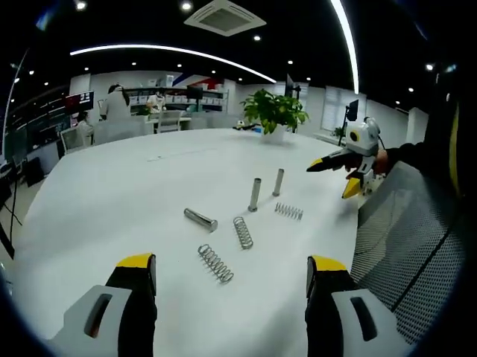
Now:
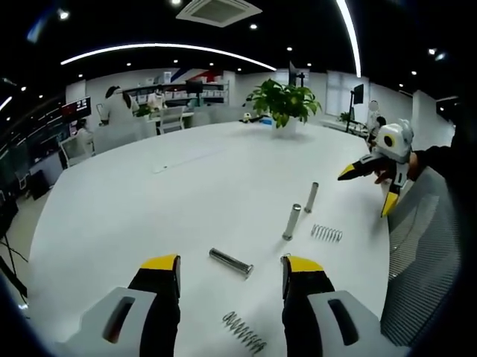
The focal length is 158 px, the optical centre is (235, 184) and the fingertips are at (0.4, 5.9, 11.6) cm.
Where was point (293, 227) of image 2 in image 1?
[256, 199]
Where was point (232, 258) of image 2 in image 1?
[201, 216]
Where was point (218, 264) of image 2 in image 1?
[190, 221]
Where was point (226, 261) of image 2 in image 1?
[197, 217]
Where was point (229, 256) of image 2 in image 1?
[199, 214]
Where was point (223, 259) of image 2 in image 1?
[194, 216]
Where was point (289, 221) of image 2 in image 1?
[252, 193]
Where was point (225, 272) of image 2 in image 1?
[194, 226]
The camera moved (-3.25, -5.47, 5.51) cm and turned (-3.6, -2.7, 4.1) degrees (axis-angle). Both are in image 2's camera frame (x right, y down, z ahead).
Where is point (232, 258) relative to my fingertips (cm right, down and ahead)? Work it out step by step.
Same point in image 1: (201, 216)
Lens distortion: too large to triangulate
Depth: about 17.7 cm
Right of the camera: about -0.3 cm
Down from the camera: about 9.0 cm
From the fingertips = (right, down, depth) - fingertips = (-0.3, 9.0, 17.7) - (0.4, 5.9, 11.6) = (-0.7, 3.1, 6.1) cm
Between the fingers? no
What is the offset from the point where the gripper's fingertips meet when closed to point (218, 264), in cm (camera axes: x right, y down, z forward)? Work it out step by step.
Same point in image 1: (190, 221)
Lens distortion: too large to triangulate
Depth: about 18.0 cm
Right of the camera: about -2.1 cm
Down from the camera: about 10.1 cm
From the fingertips = (right, down, depth) - fingertips = (-2.1, 10.1, 18.0) - (0.4, 5.9, 11.6) = (-2.5, 4.2, 6.4) cm
Between the fingers? no
